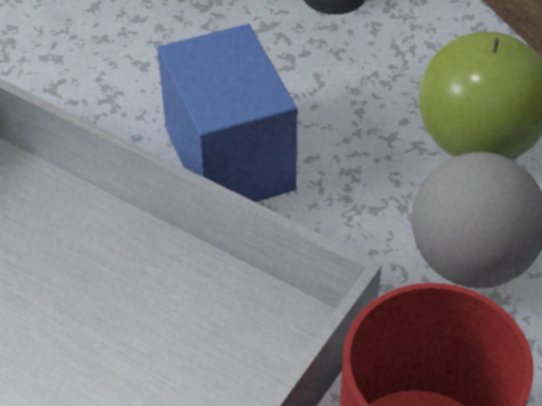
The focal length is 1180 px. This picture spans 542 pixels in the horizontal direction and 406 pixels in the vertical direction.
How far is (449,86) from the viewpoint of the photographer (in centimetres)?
66.6

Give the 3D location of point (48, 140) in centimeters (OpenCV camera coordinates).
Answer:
(-12.8, -3.6, 69.2)

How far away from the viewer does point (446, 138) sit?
678 mm

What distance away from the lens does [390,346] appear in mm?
567

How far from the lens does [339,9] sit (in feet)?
2.613

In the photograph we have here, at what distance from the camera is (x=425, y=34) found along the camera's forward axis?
0.787 meters

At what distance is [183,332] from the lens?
0.631 metres

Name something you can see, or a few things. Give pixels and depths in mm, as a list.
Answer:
- ball (479,219): 599 mm
- box (230,113): 642 mm
- mug (430,390): 603 mm

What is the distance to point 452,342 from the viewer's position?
1.856 ft

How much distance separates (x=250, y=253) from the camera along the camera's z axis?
650mm
